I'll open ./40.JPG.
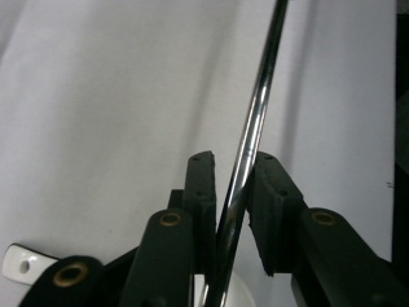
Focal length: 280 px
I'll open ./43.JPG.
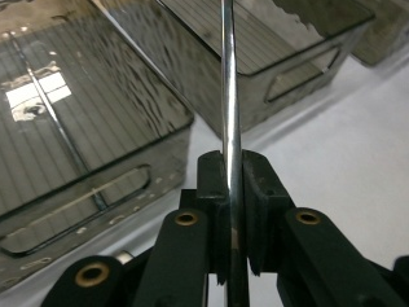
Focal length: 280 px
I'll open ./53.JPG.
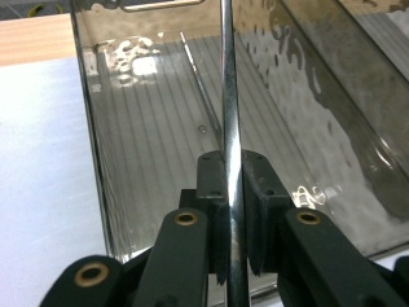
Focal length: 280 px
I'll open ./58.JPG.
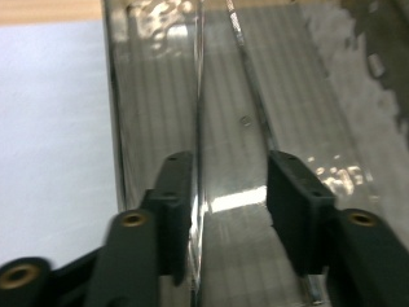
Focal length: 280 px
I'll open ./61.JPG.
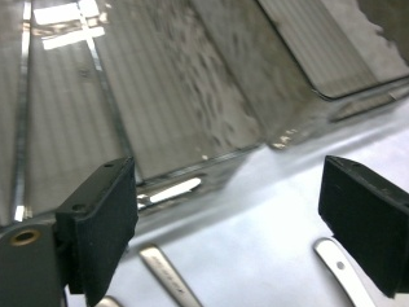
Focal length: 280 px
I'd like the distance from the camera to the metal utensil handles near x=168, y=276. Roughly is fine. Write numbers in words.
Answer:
Eighteen centimetres
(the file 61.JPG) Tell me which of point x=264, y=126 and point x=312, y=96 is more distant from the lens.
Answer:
Point x=264, y=126
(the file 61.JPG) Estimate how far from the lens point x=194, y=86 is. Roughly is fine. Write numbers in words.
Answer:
Twenty-four centimetres
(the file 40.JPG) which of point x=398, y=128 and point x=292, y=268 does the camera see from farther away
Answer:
Point x=398, y=128
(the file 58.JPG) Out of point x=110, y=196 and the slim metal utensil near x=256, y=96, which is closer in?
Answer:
Point x=110, y=196
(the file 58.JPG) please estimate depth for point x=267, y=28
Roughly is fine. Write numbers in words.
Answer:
Twenty-four centimetres
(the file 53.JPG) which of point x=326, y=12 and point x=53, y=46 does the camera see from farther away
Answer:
Point x=53, y=46
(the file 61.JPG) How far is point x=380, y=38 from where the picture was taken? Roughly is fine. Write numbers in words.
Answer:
Twenty-seven centimetres
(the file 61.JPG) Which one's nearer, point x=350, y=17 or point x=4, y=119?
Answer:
Point x=4, y=119
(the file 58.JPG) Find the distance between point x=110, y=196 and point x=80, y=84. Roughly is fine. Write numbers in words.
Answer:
Nine centimetres
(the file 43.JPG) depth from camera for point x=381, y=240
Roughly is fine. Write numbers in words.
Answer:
Twenty-one centimetres
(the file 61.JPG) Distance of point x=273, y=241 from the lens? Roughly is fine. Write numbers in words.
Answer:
Twenty centimetres
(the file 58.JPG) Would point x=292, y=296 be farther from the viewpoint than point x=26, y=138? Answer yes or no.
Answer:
No
